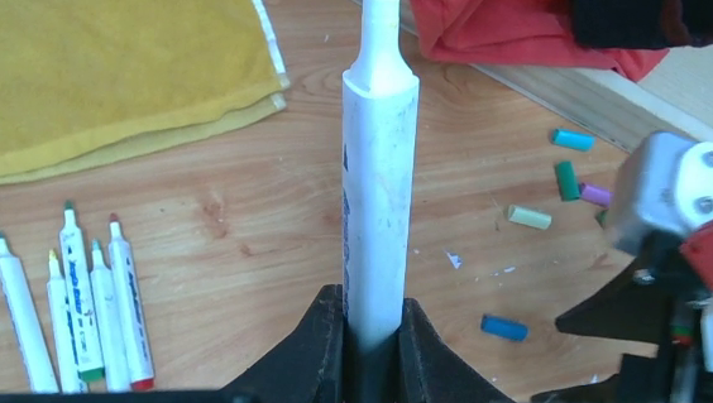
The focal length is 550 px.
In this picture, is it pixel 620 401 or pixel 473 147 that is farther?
pixel 473 147

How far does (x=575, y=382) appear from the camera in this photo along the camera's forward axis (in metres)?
0.37

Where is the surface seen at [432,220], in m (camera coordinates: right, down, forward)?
(0.055, 0.014, 0.390)

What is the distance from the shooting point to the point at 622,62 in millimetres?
407

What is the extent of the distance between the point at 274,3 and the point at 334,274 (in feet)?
0.69

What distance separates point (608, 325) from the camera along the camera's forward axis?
29.5cm

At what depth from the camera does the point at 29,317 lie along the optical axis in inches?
12.59

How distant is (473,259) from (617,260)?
117mm

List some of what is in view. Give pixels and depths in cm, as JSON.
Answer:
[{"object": "yellow cloth", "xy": [47, 43], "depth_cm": 37.0}, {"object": "yellow-tipped pen", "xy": [378, 182], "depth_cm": 9.2}]

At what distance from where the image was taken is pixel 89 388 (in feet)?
1.04

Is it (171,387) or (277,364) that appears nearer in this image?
(277,364)

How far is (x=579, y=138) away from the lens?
1.377 feet

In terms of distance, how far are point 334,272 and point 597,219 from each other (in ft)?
0.68

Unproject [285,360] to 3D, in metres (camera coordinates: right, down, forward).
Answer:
(-0.012, 0.027, 0.092)

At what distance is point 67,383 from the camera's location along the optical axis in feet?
1.02

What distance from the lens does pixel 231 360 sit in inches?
13.36

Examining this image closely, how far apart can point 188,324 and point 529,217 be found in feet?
0.81

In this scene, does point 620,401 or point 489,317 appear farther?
point 489,317
